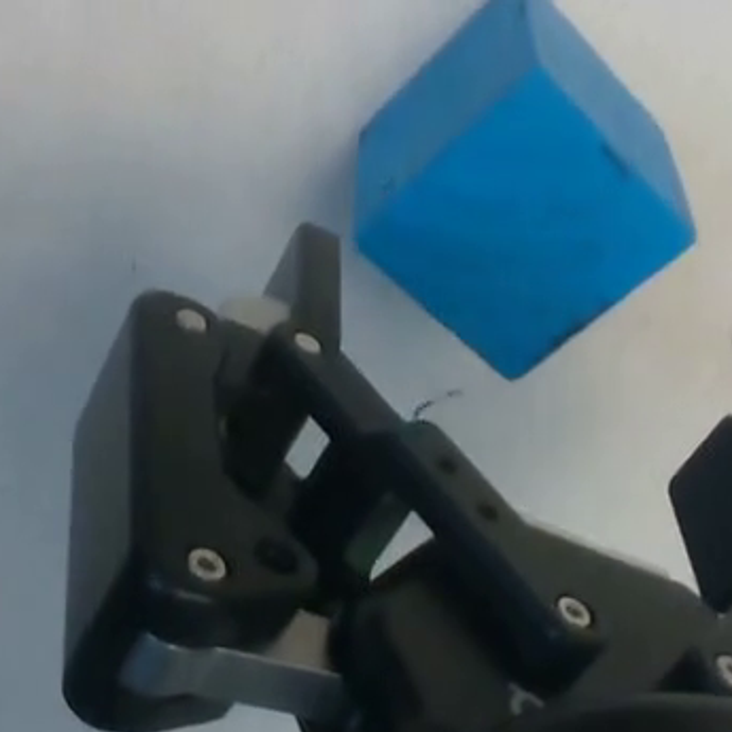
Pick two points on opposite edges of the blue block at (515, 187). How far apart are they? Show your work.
True size ≈ 6.4 cm
Edge pixels: (401, 286), (626, 91)
Size in pixels = √((626 - 401)² + (286 - 91)²) = 298 px
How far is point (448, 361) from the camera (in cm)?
33.2
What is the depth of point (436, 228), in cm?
25.1
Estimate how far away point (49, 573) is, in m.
0.385
